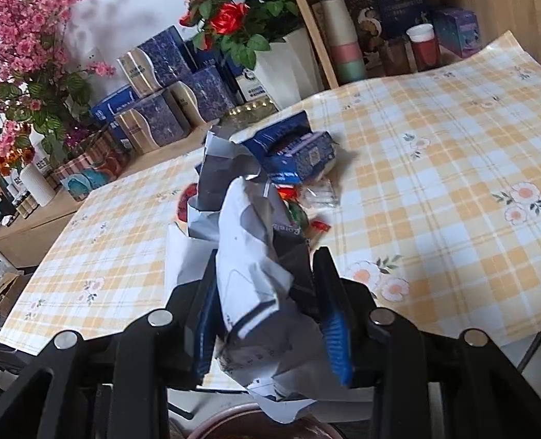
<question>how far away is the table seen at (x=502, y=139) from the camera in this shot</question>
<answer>The camera is 34.3 cm from the table seen at (x=502, y=139).</answer>
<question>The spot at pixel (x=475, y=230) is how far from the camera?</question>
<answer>The spot at pixel (x=475, y=230) sits about 27.7 cm away.</answer>
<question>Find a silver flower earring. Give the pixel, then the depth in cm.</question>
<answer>I can't find the silver flower earring in this picture.</answer>
